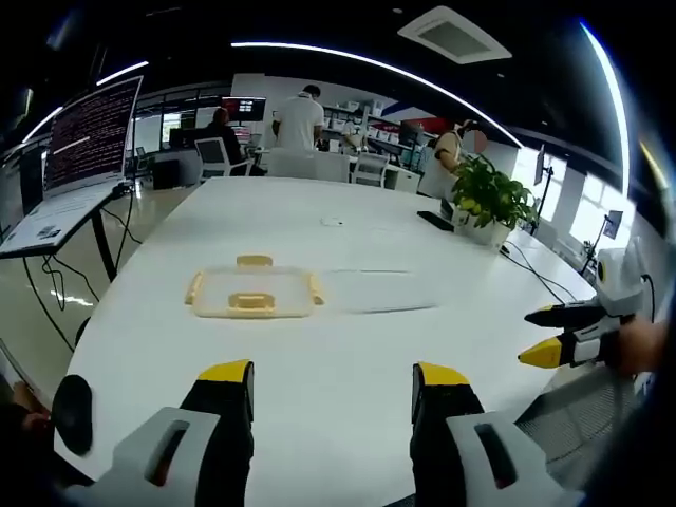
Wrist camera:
depth of the potted plant @ column 488, row 205
I need it in meters. Number only. 0.637
What is the distance between the camera and the spot at column 400, row 106, in meters? Number only. 4.643
Which has the larger depth value, the dark phone @ column 434, row 221 or the white table @ column 317, row 349? dark phone
How far is the potted plant @ column 488, row 205 located from the white table @ column 317, row 349, in meters? Number only. 0.749
Measure the straight-line distance from the spot at column 368, row 333 to the dark phone @ column 434, row 221. I need it in meters. Number only. 0.662
